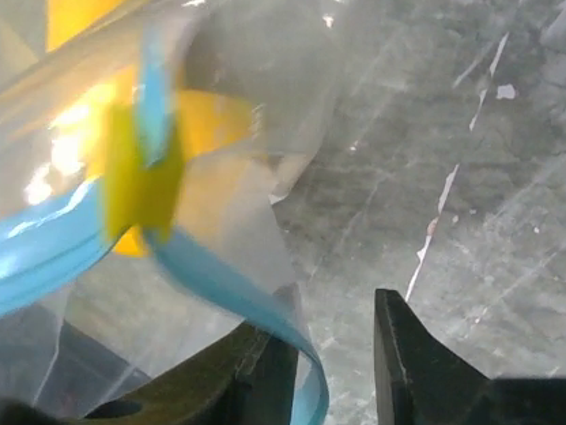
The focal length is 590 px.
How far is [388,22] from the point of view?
10.09 inches

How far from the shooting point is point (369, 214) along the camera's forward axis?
0.286 m

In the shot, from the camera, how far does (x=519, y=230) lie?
0.249 metres

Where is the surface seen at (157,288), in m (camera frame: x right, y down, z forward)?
(-0.077, 0.047, 0.381)

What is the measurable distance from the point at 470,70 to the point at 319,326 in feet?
0.514

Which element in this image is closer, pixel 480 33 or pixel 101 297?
pixel 480 33

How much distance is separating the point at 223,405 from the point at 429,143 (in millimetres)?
205

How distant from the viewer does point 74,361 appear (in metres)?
0.441

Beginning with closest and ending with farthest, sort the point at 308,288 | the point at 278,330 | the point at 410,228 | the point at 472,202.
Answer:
the point at 278,330
the point at 472,202
the point at 410,228
the point at 308,288

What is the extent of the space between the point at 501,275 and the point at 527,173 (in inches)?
1.93

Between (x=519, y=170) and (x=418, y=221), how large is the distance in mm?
53

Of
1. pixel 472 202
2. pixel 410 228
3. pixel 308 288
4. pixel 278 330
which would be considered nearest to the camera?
pixel 278 330

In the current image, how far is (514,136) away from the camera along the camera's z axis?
0.239m

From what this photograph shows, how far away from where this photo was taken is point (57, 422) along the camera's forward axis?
0.137 feet

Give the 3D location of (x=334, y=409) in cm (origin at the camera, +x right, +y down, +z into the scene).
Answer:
(2.9, 11.2, 33.2)

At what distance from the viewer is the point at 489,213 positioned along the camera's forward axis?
254 millimetres

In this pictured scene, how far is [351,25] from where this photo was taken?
0.266 m

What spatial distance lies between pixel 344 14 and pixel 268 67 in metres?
0.043

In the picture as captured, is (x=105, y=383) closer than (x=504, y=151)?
No

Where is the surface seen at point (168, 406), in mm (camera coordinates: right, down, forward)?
(-14, 24, 75)

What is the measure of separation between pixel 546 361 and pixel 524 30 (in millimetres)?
147

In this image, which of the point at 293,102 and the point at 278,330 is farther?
the point at 293,102

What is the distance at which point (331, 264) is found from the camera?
306 millimetres
